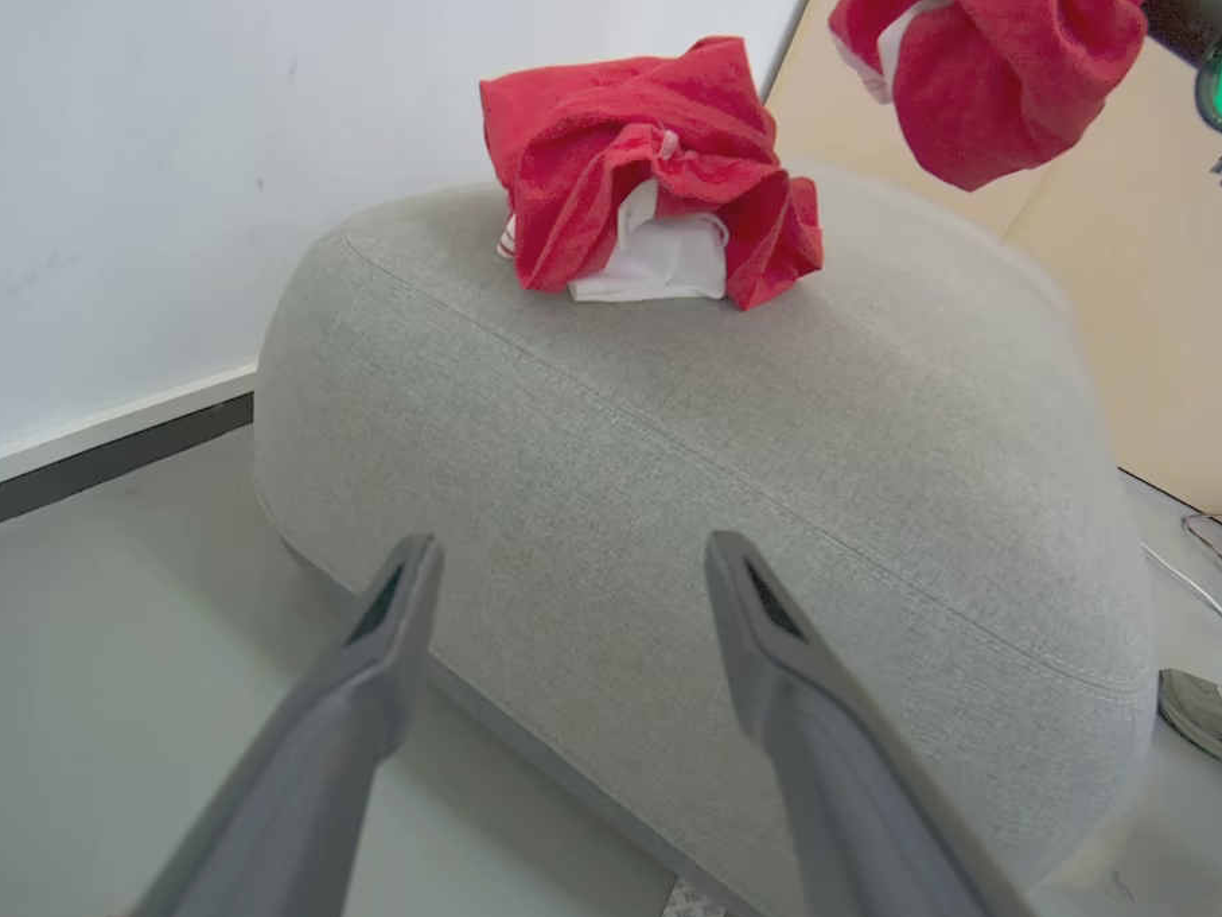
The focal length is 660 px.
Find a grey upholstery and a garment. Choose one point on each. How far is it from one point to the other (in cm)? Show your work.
Grey upholstery: pixel (857, 423), depth ≈ 34.1 cm
Garment: pixel (600, 127), depth ≈ 31.3 cm
Difference in the image plane ≈ 19.5 cm
Depth difference = 34.1 - 31.3 = 2.8 cm
Distance = √(difference in the image plane² + depth difference²) = √(19.5² + 2.8²) = 19.7 cm
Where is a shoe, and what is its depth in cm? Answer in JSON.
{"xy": [1210, 712], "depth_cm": 75.7}
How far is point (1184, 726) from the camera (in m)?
0.773
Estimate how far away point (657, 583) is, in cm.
32.5
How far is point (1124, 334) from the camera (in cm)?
126.3
